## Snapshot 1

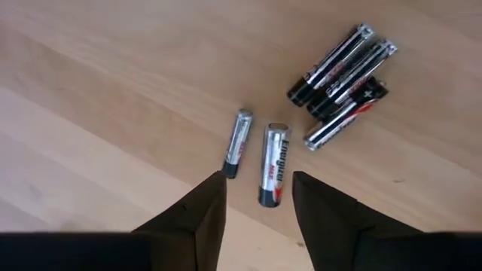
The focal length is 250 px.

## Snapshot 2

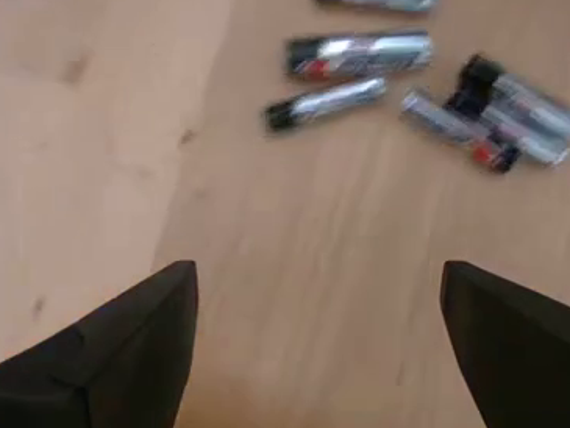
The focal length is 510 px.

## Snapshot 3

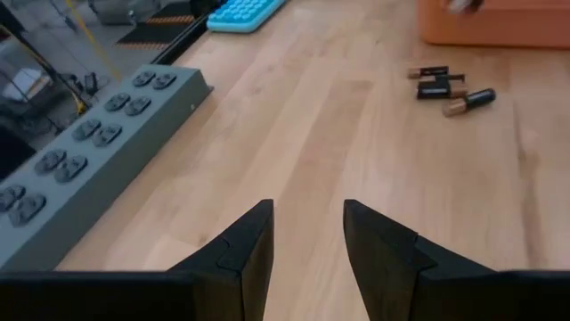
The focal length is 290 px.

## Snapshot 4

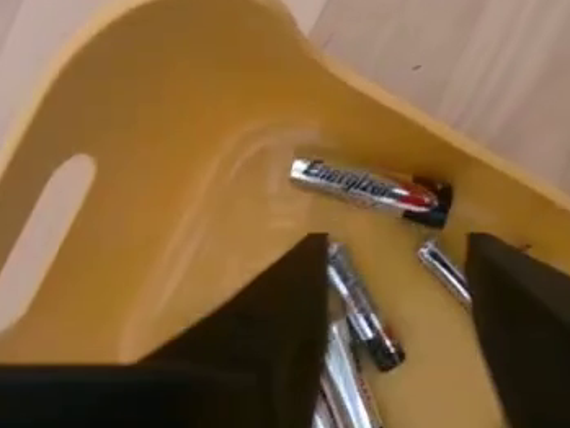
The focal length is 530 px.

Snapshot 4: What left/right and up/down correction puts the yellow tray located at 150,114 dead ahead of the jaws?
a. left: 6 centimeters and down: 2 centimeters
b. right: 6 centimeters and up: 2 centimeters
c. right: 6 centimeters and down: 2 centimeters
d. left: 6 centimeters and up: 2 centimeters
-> d
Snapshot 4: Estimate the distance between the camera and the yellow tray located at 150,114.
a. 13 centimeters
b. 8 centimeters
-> a
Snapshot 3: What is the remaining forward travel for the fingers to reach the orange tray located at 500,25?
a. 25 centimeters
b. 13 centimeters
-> a
